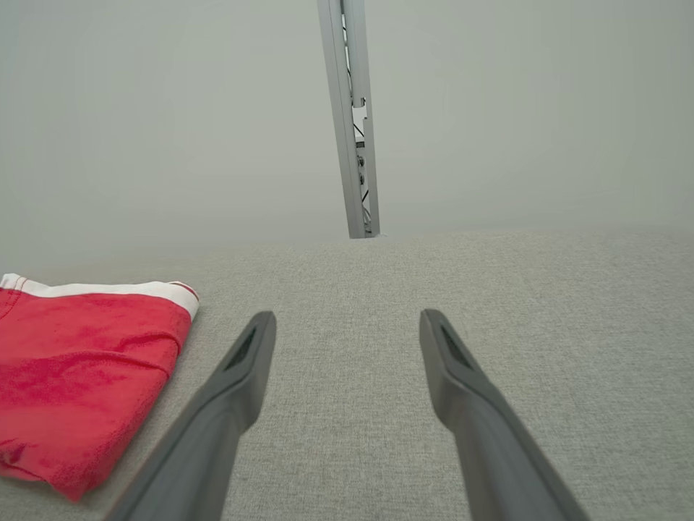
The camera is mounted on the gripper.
> Pick the farther one: the point at (84, 209) or the point at (181, 100). Reply in plain English.
The point at (84, 209) is the farther one.
> Which object has the greater depth, the point at (280, 121) or the point at (663, 487)? Reply in plain English.
The point at (280, 121) lies farther out.
> How far from the camera would you say the point at (106, 41) is? (in cm) A rough figure will do. Reply in plain English.
The point at (106, 41) sits about 59 centimeters away.
> Depth of the point at (463, 48) from the viewer? (in cm) A rough figure will do. Reply in plain English.
Depth: 56 centimeters.
> How far is the point at (119, 449) from where the picture was taken? (in cm) A rough figure will do. Reply in plain English.
Somewhere near 19 centimeters.
> Measure the point at (119, 449) to the point at (181, 100), straight line. (in cm) A rough figure will do. Reply in plain English.
I get 62 centimeters.
> I'd like to know the distance between the point at (280, 121) and the point at (84, 209). (in cm) A rough figure will do. Reply in plain English.
Just about 49 centimeters.
